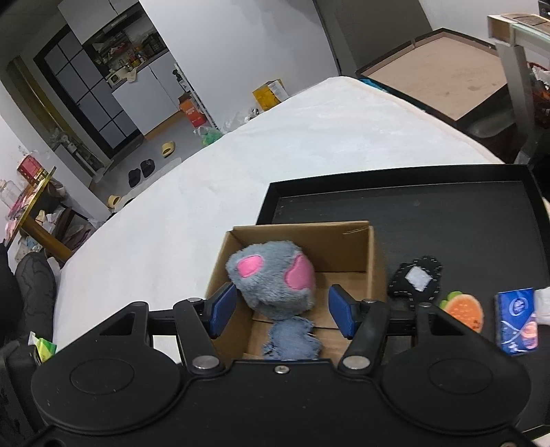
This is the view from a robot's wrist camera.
Check whether the distance from the camera to the black tray at column 447, row 220 is below 600 millimeters.

yes

Which is nearest the camera out of pixel column 222, row 114 and pixel column 487, row 302?

pixel column 487, row 302

I need to know which is nearer the camera, pixel column 293, row 31 or pixel column 448, row 89.

pixel column 448, row 89

Quick sanity check: pixel column 180, row 88 more than 4000 millimeters out from the camera?

no

Along the viewing direction, how far away is pixel column 214, row 89?

roughly 1354 millimeters

